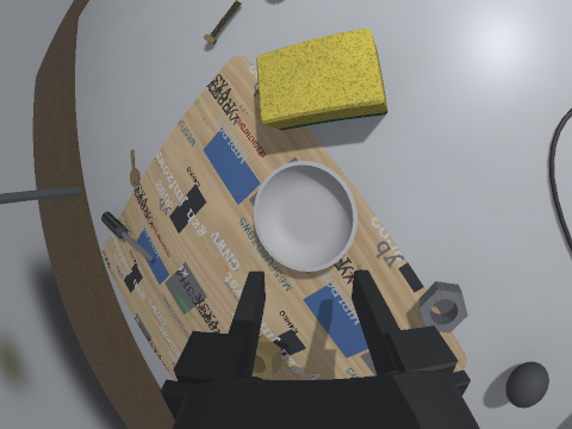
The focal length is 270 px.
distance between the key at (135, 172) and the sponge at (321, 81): 25.6 centimeters.
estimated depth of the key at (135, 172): 29.9 centimeters.
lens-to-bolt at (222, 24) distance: 21.6 centimeters.
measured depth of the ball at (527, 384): 11.3 centimeters.
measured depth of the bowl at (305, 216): 20.6 centimeters.
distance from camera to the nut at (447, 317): 16.2 centimeters.
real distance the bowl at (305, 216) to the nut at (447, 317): 13.4 centimeters.
